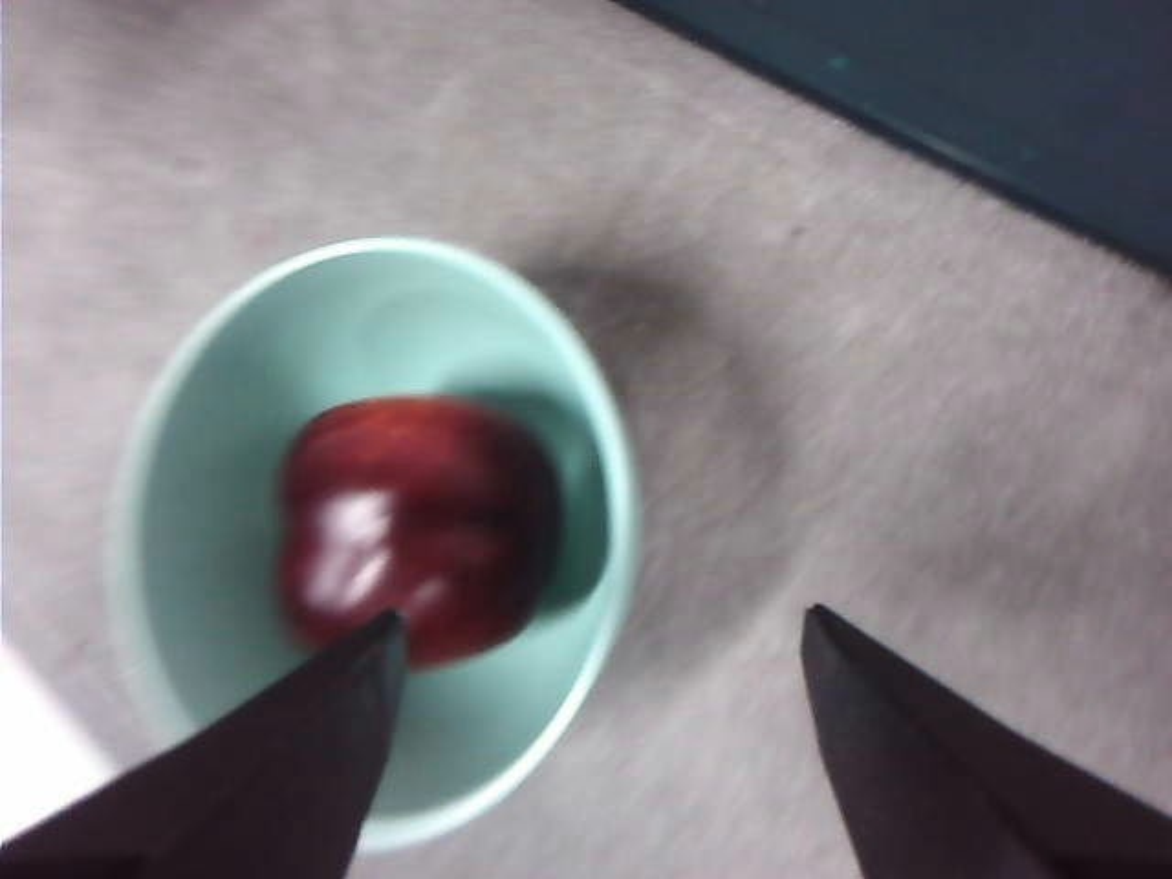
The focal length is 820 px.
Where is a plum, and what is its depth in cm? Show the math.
Pixel: (418, 524)
Edge pixels: (283, 525), (555, 537)
Size in pixels = √((555 - 283)² + (537 - 525)²) = 272 px
Actual size ≈ 5.9 cm
Depth = focal length × actual size / size in pixels = 820 × 5.9 / 272 = 17.8 cm
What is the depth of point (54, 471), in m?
0.271
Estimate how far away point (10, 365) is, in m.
0.283
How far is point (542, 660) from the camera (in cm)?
20.0
